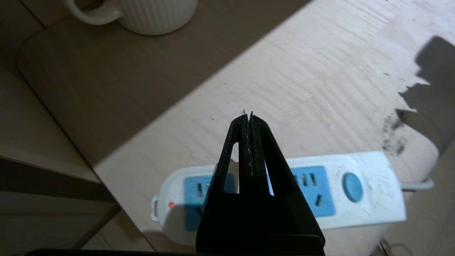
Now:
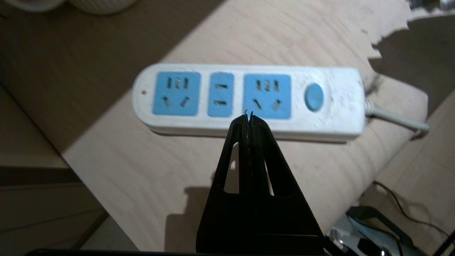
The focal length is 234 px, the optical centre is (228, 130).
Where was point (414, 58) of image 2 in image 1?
[432, 99]
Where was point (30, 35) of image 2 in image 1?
[71, 45]
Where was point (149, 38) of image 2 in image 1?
[193, 60]
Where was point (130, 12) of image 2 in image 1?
[175, 35]
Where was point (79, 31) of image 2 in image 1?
[122, 46]
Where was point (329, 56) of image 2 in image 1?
[360, 92]
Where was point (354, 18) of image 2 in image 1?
[377, 63]
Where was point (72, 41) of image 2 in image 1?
[114, 54]
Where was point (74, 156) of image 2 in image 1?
[107, 169]
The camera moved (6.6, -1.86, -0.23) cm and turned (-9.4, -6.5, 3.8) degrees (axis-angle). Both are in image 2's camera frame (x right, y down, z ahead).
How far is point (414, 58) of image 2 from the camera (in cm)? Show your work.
In image 1: (432, 99)
Lens distortion: small
Without the rotation = (432, 99) rotated by (9.4, 6.5, -3.8) degrees = (491, 35)
Shift in x = 491 - 414 = 77 px
Pixels from centre = 491 - 228 = 263 px
Depth = (focal length × move right - pixels from centre × move ahead) / shift = (234 × 6.6 - 263 × (-0.23)) / 77 = (1544.4 - (-60.49)) / 77 = 1604.89 / 77 = 20.8 cm
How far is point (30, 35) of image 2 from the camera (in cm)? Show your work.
In image 1: (71, 45)
Lens distortion: small
Without the rotation = (71, 45) rotated by (9.4, 6.5, -3.8) degrees = (91, 16)
Shift in x = 91 - 30 = 61 px
Pixels from centre = 91 - 228 = -137 px
Depth = (focal length × move right - pixels from centre × move ahead) / shift = (234 × 6.6 - (-137) × (-0.23)) / 61 = (1544.4 - 31.51) / 61 = 1512.89 / 61 = 24.8 cm
